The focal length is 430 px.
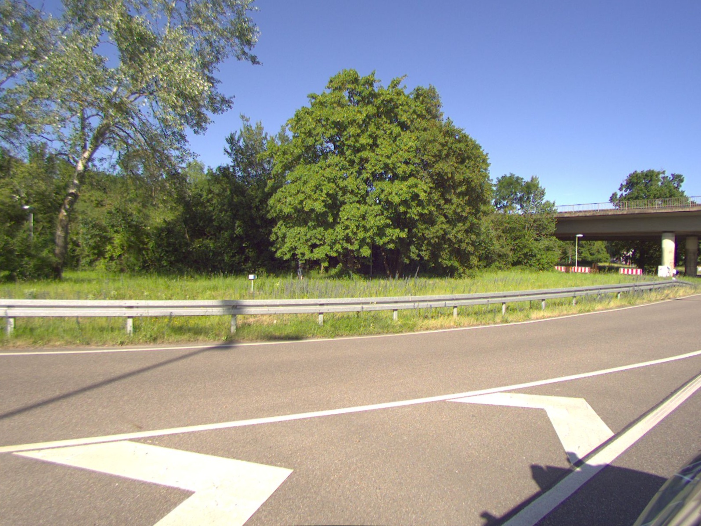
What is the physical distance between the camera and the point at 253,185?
30585mm

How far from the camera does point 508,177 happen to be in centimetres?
4744

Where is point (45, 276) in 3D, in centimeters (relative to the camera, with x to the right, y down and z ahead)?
(-1229, 54, 1722)

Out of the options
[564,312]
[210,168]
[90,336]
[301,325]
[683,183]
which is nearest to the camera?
[90,336]

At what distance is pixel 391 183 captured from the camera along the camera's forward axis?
20.2m

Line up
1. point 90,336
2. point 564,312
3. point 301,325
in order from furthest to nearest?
point 564,312 > point 301,325 > point 90,336

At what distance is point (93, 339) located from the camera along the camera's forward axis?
8.00 m

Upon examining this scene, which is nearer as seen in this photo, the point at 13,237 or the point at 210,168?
the point at 13,237

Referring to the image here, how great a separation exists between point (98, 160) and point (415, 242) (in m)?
16.4

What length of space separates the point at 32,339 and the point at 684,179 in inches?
3539

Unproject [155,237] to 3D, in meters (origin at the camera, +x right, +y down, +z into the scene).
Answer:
(-13.39, -1.67, 29.46)

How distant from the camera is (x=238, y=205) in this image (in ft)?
98.3

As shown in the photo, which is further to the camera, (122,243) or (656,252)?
(656,252)

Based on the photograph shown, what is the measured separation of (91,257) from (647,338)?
32.3 m

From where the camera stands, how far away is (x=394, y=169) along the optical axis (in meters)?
20.6

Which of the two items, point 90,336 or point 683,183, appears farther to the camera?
point 683,183

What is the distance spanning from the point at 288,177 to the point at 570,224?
44621 mm

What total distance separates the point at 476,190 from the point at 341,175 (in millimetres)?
7911

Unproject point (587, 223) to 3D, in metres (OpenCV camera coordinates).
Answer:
(28.16, -4.53, 52.46)

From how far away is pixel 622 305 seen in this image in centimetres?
1569

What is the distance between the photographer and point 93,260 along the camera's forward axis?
3087cm

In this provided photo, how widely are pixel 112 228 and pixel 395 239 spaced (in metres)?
19.7

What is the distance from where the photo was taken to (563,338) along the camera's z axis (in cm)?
918
